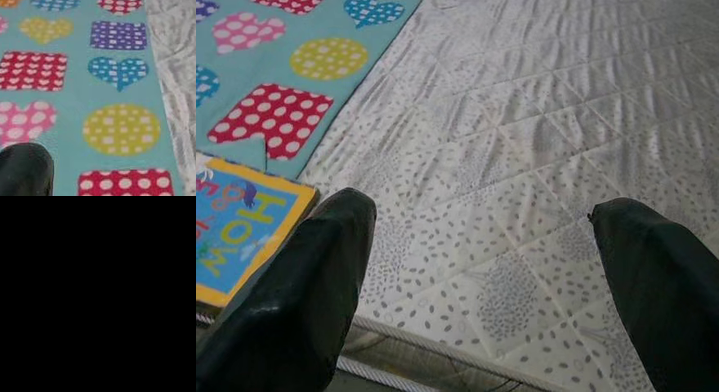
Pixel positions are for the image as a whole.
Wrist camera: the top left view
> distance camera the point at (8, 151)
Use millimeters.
95 mm.
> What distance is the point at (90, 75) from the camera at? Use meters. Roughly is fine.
0.75 m.
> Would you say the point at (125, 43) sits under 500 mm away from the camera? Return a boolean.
False
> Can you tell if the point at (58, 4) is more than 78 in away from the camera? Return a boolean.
False
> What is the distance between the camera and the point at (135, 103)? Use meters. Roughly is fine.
0.68 m.
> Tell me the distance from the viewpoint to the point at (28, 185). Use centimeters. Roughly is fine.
8 cm.
